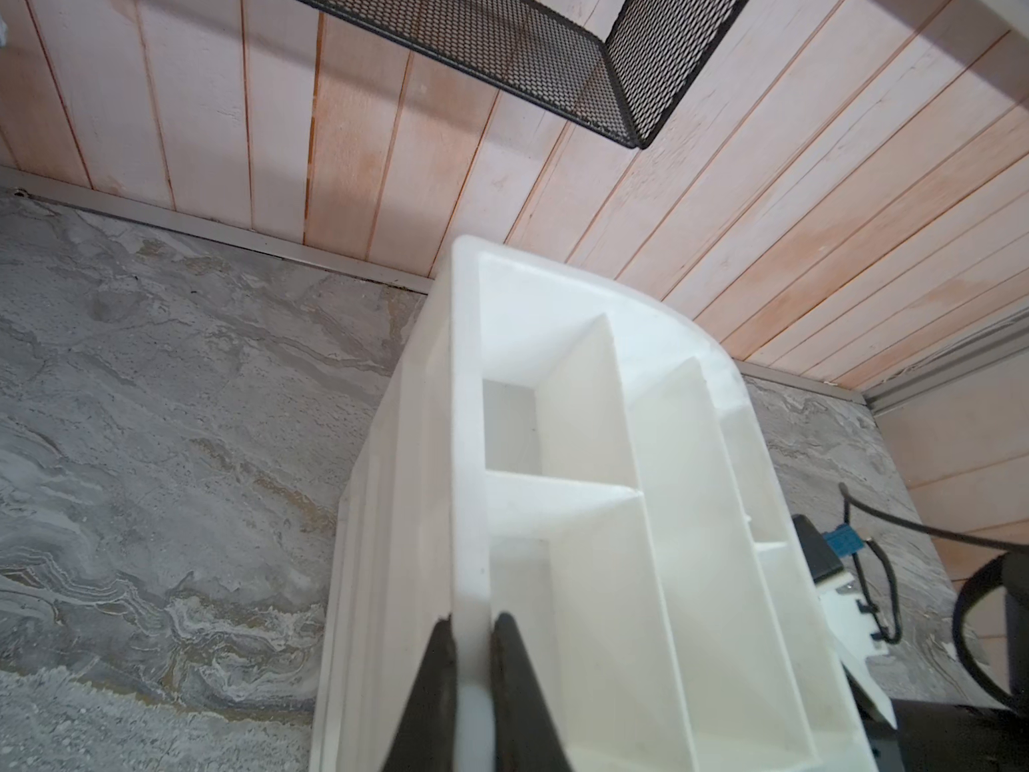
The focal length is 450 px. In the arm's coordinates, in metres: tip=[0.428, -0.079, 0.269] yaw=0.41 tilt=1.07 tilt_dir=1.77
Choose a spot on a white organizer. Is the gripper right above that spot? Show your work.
White organizer: at (563, 490)
Spot straight below the gripper: (339, 670)
Gap right in the picture ≈ 0.045 m
Gap up in the picture ≈ 0.045 m
Picture right, in the arm's axes = (cos(yaw), sin(yaw)) = (cos(0.41), sin(0.41)) = (0.917, 0.399)
Picture up, in the arm's axes = (-sin(yaw), cos(yaw)) = (-0.399, 0.917)
Move = gap right × picture right + gap up × picture up = 0.045 × (0.917, 0.399) + 0.045 × (-0.399, 0.917) = (0.023, 0.059) m
New position = tip + move = (0.428, -0.079) + (0.023, 0.059) = (0.451, -0.020) m
Distance to move = √(0.023² + 0.059²) = 0.063 m
Lined up (within 0.02 m)? 0.063 ≥ 0.02, so no
